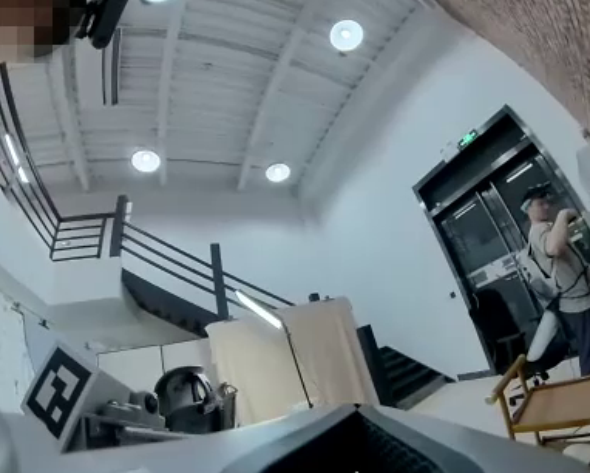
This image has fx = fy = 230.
Input: How far from the camera would you say the spot at pixel (535, 158) is in metres? No need to be exact. Number only.
Output: 2.0
Input: How much extra distance from the camera does the spot at pixel (240, 121) have compared with the spot at pixel (414, 360) in metres? No need to be exact. Number only.
Output: 1.8
Input: What is the depth value of the spot at pixel (484, 112) in metres? No need to be exact. Number only.
Output: 2.5
Input: How far off is the spot at pixel (411, 258) from whoever took this picture in metres? No need to be exact. Number only.
Output: 3.6
Input: need distance the spot at pixel (332, 238) to the spot at pixel (535, 158)
(in metres) No need to be exact. Number only.
Output: 4.4
